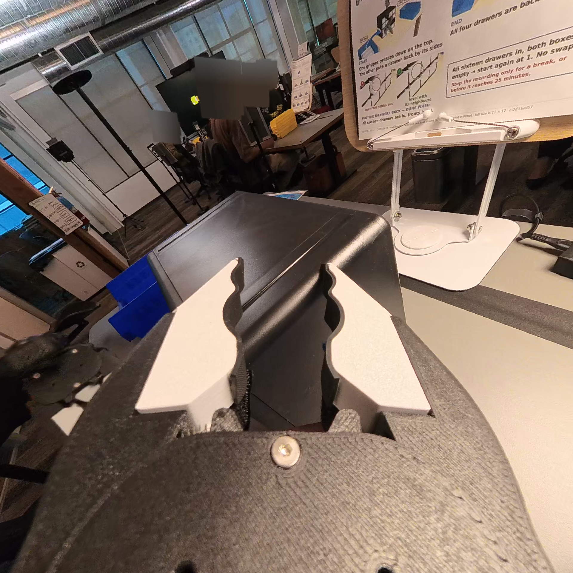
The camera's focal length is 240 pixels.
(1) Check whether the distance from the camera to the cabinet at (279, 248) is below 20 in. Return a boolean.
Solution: true
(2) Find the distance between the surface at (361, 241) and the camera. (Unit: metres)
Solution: approx. 0.165 m
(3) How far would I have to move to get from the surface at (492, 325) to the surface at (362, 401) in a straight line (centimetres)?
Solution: approx. 32.1 cm
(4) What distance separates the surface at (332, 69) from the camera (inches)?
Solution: approx. 164.0 in
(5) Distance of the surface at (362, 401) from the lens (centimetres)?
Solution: approx. 6.6 cm
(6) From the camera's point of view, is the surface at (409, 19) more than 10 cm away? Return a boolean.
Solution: true
